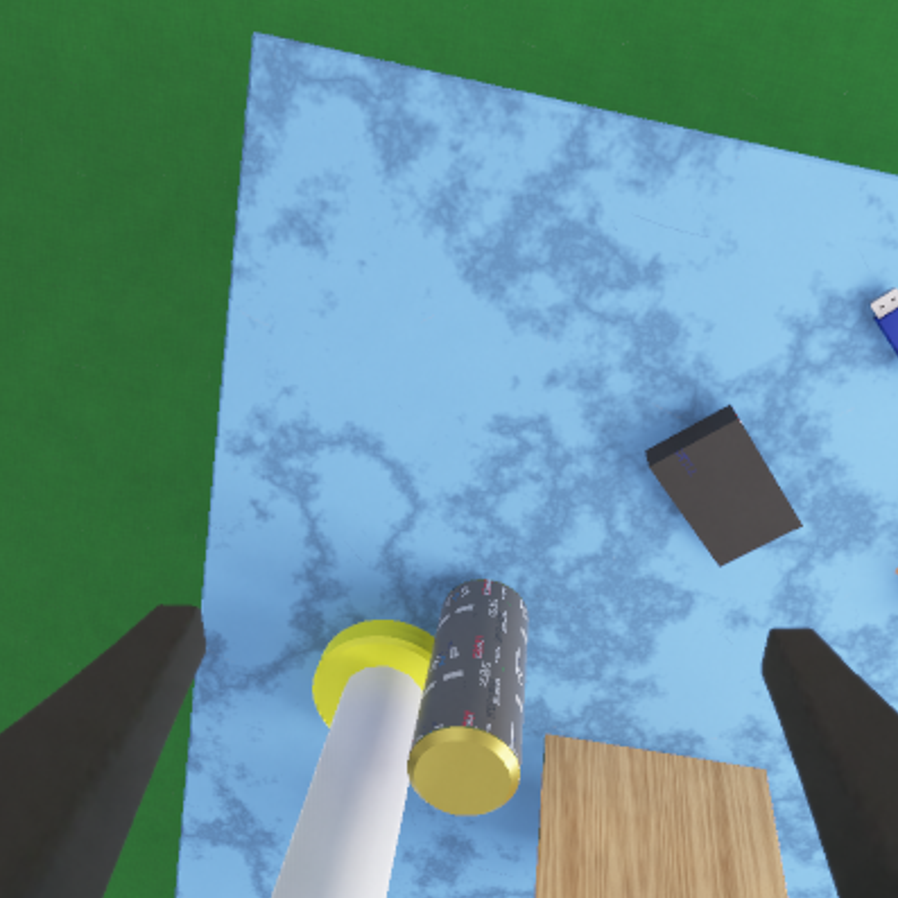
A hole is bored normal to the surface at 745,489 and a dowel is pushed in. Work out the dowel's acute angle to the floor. 76 degrees
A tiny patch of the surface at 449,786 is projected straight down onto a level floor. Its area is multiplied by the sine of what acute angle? 90 degrees
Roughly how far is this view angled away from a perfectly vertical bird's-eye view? 24 degrees
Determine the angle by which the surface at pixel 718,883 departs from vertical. 14 degrees
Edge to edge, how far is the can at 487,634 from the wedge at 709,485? 0.108 m
